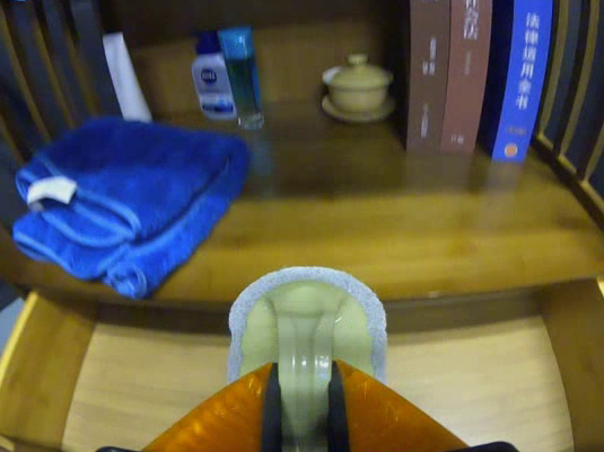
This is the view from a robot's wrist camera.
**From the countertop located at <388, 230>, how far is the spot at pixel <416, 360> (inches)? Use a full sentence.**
Between the countertop located at <388, 230> and the spot at pixel <416, 360>, the distance is 5.8 inches.

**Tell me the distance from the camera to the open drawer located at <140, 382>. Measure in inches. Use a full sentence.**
From the look of it, the open drawer located at <140, 382> is 12.3 inches from the camera.

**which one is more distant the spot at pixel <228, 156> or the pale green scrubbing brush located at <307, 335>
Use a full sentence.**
Of the spot at pixel <228, 156> and the pale green scrubbing brush located at <307, 335>, the more remote from the camera is the spot at pixel <228, 156>.

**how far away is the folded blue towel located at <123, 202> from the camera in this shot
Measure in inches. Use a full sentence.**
The distance from the camera to the folded blue towel located at <123, 202> is 9.8 inches.

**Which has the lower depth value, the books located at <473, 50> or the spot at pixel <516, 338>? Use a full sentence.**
The books located at <473, 50> and the spot at pixel <516, 338> differ in depth, and the closer of them is the books located at <473, 50>.

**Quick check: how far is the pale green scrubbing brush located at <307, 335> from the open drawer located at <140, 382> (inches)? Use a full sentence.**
The pale green scrubbing brush located at <307, 335> and the open drawer located at <140, 382> sit about 10.6 inches from each other.

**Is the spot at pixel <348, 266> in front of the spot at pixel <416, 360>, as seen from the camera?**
Yep.

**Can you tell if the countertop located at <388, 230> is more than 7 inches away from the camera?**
Yep.

